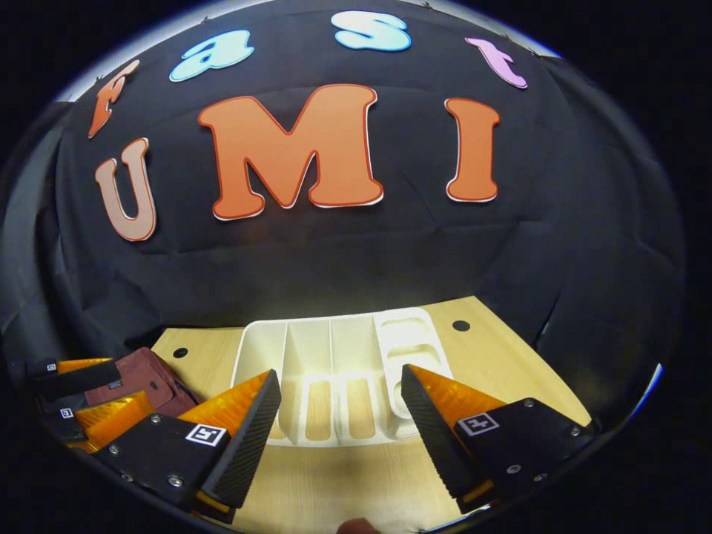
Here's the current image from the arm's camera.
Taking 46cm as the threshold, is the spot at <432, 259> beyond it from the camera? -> Yes.
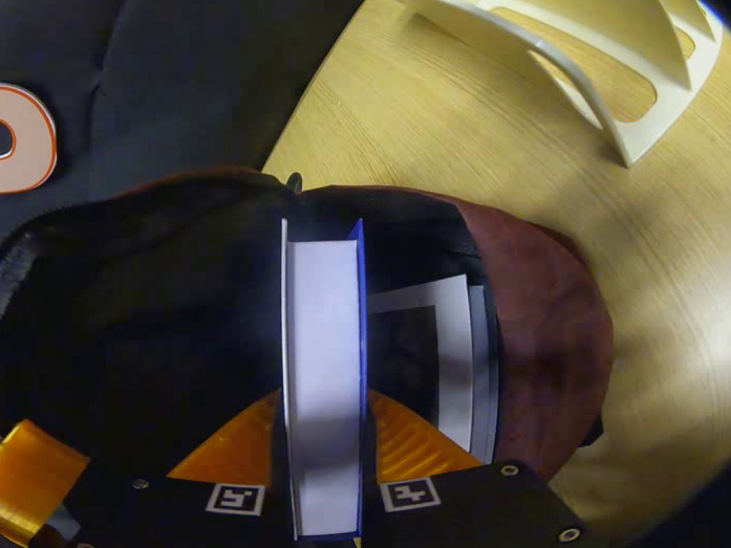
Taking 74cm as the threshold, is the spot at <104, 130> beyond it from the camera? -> No.
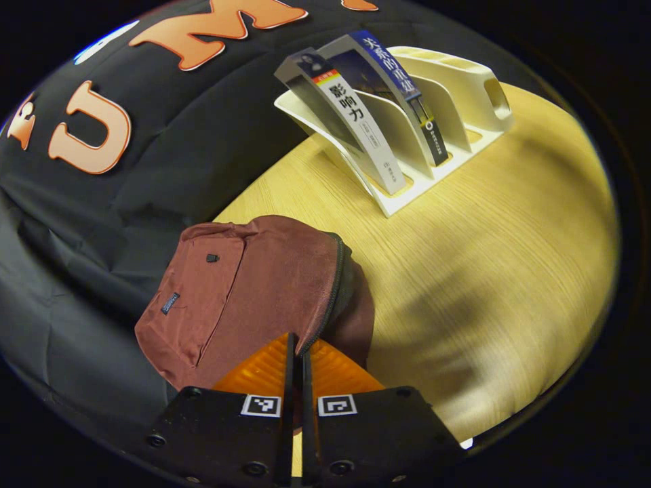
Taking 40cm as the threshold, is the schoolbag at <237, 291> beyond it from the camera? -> No.
